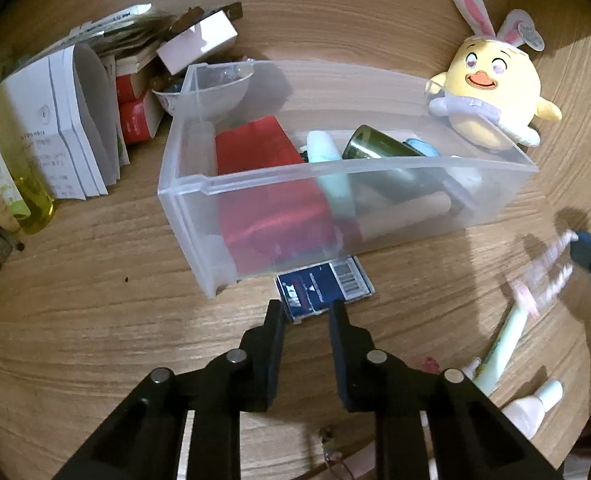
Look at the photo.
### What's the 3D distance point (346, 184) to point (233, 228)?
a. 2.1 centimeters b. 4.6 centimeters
b

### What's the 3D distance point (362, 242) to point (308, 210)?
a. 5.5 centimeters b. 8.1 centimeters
a

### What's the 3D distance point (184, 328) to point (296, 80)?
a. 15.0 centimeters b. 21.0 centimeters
b

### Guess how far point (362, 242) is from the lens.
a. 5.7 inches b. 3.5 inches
a

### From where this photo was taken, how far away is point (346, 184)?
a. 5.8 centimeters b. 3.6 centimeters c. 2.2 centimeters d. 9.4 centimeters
d

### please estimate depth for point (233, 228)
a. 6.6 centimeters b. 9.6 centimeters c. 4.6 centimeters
b

